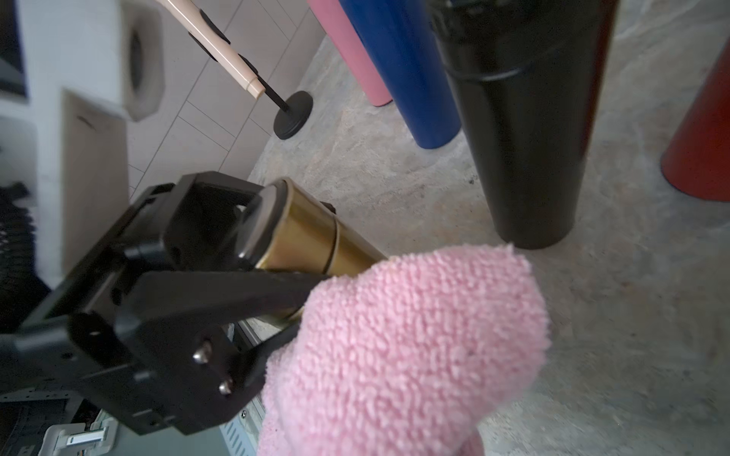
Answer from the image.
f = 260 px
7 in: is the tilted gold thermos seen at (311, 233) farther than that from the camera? No.
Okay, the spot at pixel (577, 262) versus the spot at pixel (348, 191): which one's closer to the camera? The spot at pixel (577, 262).
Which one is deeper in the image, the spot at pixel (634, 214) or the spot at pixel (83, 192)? The spot at pixel (634, 214).
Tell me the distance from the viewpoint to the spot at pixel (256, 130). Approx. 27.7 in.
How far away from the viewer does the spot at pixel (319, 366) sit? Approx. 2.2 in.
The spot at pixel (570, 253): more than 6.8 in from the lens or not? Yes.
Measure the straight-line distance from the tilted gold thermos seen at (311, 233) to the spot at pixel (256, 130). Approx. 27.4 in.
